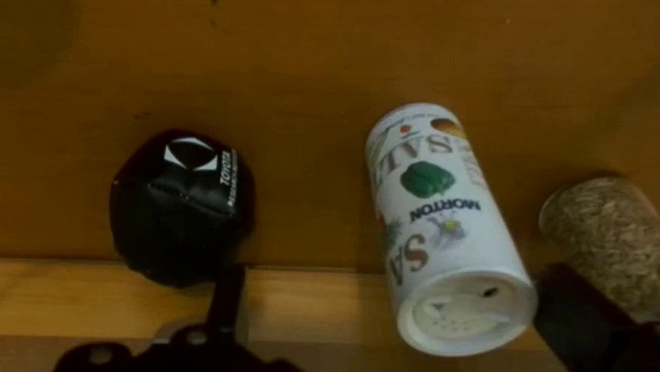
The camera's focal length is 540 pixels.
In this image, the depth of the spot at pixel <557, 102> is roughly 21.7 cm.
The spot at pixel <162, 68> and the spot at pixel <306, 20> are 5.6 cm apart.
The camera's distance to the spot at pixel <557, 172> comes out to 23.7 cm.
Between the spot at pixel <306, 20> and the spot at pixel <35, 180>, the greater distance from the camera belongs to the spot at pixel <35, 180>.
